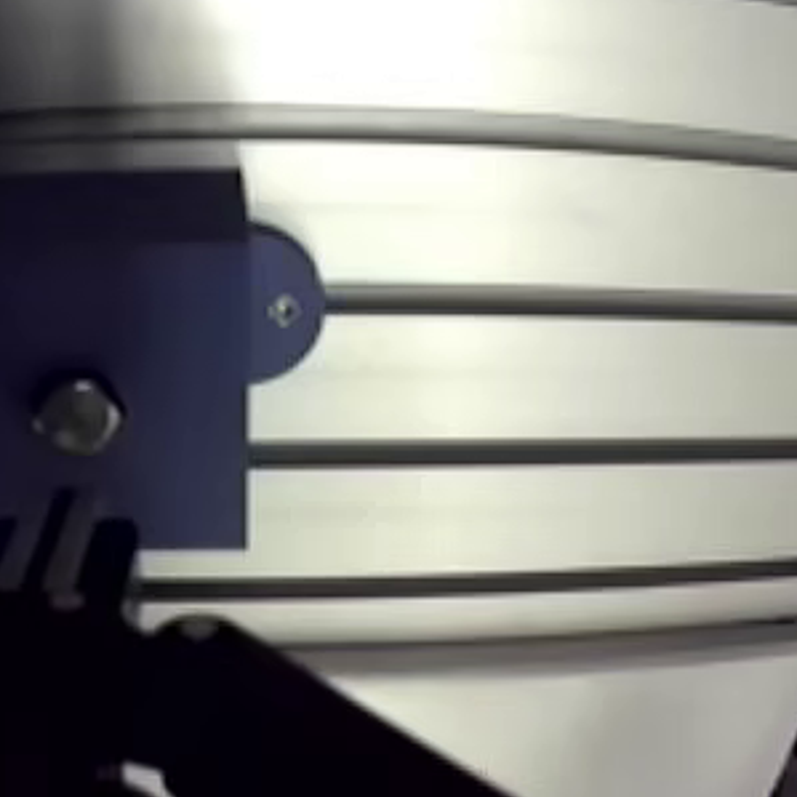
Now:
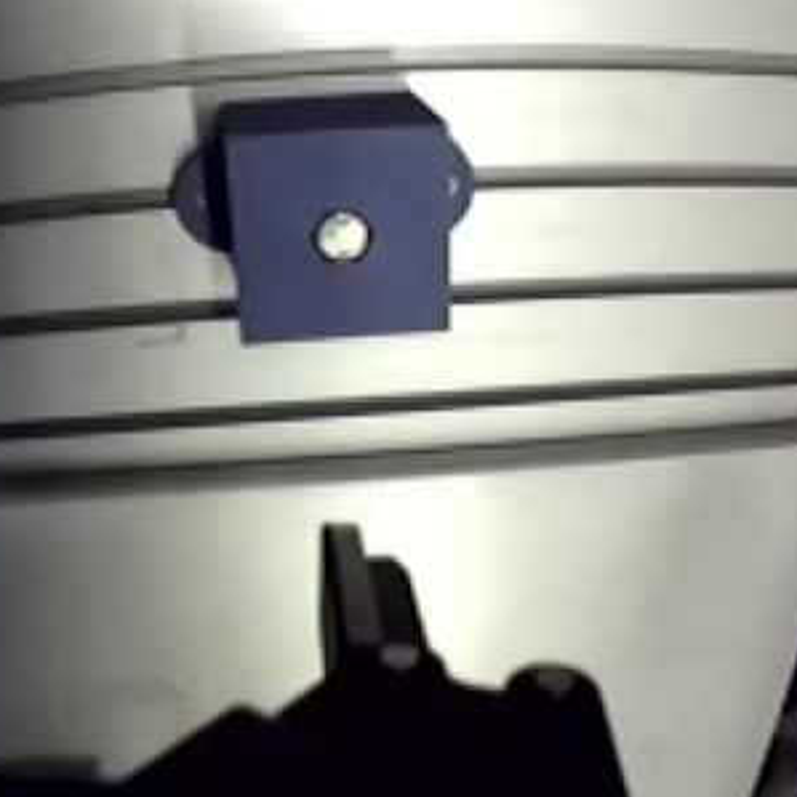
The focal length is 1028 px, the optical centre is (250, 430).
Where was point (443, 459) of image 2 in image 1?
hidden
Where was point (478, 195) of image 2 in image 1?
[332, 322]
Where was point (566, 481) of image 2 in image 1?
[440, 697]
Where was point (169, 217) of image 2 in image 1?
out of view
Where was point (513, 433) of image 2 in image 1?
[372, 632]
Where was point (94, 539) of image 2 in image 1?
out of view
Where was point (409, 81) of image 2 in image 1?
[245, 155]
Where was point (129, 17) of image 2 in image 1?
out of view
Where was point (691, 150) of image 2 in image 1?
[654, 271]
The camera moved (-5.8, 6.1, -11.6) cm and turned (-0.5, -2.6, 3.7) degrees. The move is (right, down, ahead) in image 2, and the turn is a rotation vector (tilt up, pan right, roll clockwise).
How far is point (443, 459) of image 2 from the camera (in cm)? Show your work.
Match in image 1: hidden, so can't triangulate
Depth by eye: about 45.7 cm
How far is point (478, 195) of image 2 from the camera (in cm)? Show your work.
Match in image 1: (332, 322)
Lens distortion: too large to triangulate
Depth by eye: about 40.4 cm
